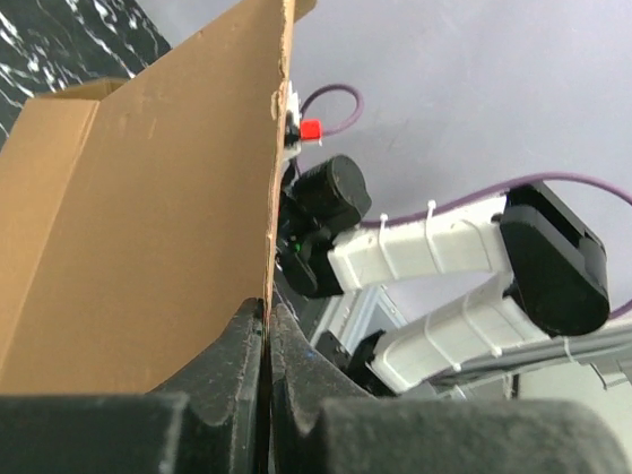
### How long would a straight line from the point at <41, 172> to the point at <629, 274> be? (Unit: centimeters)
Close to 78 cm.

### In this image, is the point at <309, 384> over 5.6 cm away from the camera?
yes

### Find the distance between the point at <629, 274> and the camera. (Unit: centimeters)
I'd estimate 75 cm.

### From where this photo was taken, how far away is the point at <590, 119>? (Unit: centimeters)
About 64 cm from the camera.

